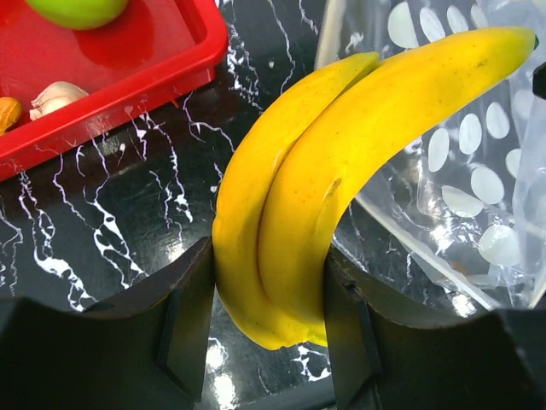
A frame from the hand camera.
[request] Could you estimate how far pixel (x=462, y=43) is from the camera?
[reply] ~0.118 metres
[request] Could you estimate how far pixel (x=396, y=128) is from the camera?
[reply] ~0.113 metres
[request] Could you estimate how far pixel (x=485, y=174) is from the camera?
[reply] ~0.301 metres
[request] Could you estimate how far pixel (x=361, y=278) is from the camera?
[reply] ~0.105 metres
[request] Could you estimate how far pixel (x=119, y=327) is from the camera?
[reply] ~0.064 metres
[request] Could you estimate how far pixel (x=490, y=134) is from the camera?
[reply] ~0.298 metres
